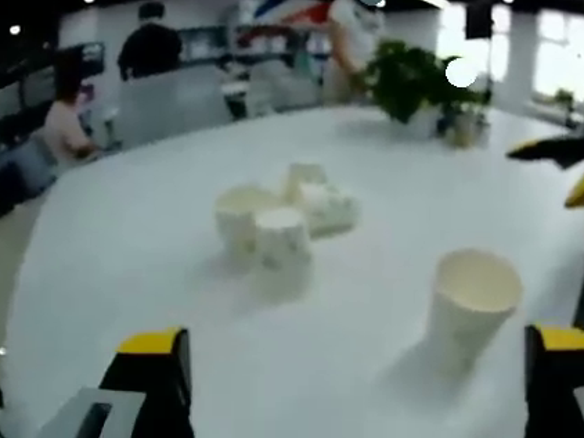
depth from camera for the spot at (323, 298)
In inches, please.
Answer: 12.0 inches
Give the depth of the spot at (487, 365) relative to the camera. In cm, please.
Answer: 19.7 centimetres
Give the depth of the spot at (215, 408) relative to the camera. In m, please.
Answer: 0.202 metres
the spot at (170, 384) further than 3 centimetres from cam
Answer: yes
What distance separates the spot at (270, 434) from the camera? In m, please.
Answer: 0.181 metres
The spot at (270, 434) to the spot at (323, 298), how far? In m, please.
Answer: 0.157 metres
